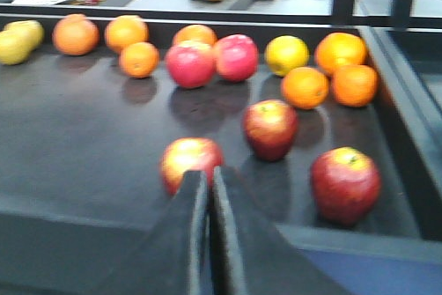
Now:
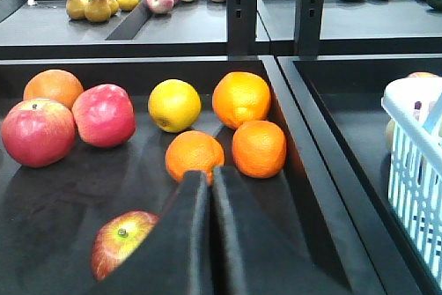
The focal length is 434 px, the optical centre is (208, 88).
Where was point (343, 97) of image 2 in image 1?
[429, 64]
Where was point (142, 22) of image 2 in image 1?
[250, 2]
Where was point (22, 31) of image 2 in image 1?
[154, 5]
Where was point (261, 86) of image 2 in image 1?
[358, 44]
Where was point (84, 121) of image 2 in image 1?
[222, 58]
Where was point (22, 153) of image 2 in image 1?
[180, 76]
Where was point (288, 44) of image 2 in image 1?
[382, 19]
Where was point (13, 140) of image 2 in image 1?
[175, 66]
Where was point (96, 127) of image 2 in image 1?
[230, 63]
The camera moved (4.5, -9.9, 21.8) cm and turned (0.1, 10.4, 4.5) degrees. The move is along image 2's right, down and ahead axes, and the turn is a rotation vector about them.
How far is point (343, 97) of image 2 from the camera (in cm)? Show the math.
Same point in image 1: (429, 64)
Lens distortion: small
Corrected for the turn = (429, 64) rotated by (-0.1, -10.4, -4.5) degrees = (335, 53)
Disparity in y = 53 - 97 = -44 px
Pixels from centre = 53 - 88 = -35 px
Depth = (focal length × move down - pixels from centre × move ahead) / disparity = (434 × (-9.9) - (-35) × 21.8) / (-44) = (-4296.6 - (-763)) / (-44) = -3533.6 / (-44) = 80.3 cm
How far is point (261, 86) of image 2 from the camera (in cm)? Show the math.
Same point in image 1: (358, 44)
Lens distortion: small
Corrected for the turn = (358, 44) rotated by (-0.1, -10.4, -4.5) degrees = (271, 39)
Disparity in y = 39 - 86 = -47 px
Pixels from centre = 39 - 88 = -49 px
Depth = (focal length × move down - pixels from centre × move ahead) / disparity = (434 × (-9.9) - (-49) × 21.8) / (-47) = (-4296.6 - (-1068.2)) / (-47) = -3228.4 / (-47) = 68.7 cm
